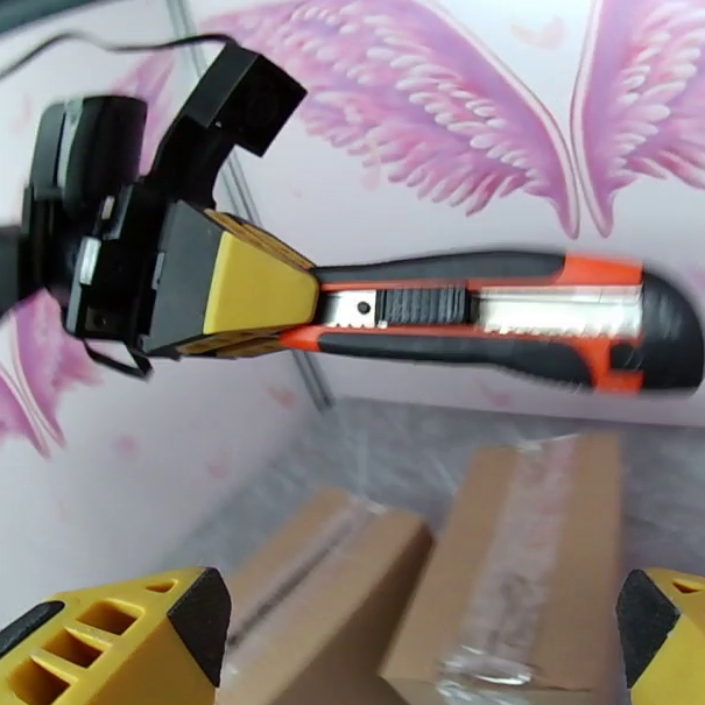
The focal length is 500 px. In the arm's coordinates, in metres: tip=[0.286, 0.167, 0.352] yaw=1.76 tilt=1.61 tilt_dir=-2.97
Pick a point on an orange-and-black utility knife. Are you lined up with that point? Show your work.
Orange-and-black utility knife: at (499, 314)
Where the gripper would land if lowered straight down: below the picture
Offset right in the picture ≈ 0.030 m
Offset up in the picture ≈ 0.076 m
Picture right, in the arm's axes = (cos(yaw), sin(yaw)) = (cos(1.76), sin(1.76)) = (-0.188, 0.982)
Picture up, in the arm's axes = (-sin(yaw), cos(yaw)) = (-0.982, -0.188)
Move = offset right × picture right + offset up × picture up = 0.030 × (-0.188, 0.982) + 0.076 × (-0.982, -0.188) = (-0.080, 0.015) m
Target = tip + move = (0.286, 0.167) + (-0.080, 0.015) = (0.206, 0.182) m
Distance to move = √((-0.080)² + 0.015²) = 0.081 m
Lined up (within 0.02 m)? 0.081 ≥ 0.02, so no
